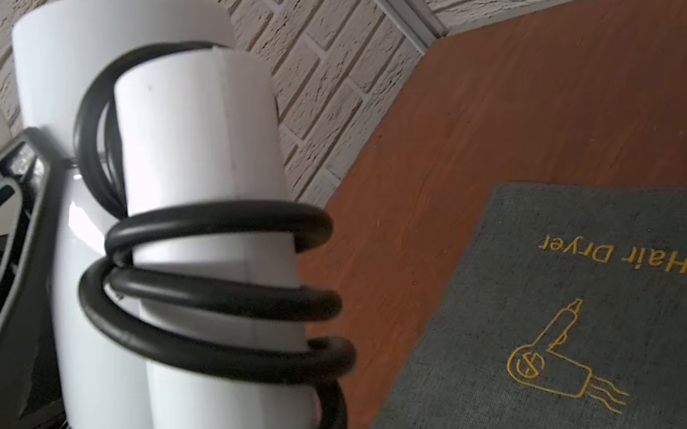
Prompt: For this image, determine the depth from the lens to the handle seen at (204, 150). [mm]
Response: 68 millimetres.

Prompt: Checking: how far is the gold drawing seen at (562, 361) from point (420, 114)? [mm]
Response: 359 millimetres.

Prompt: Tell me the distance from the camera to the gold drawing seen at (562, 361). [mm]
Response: 329 millimetres.

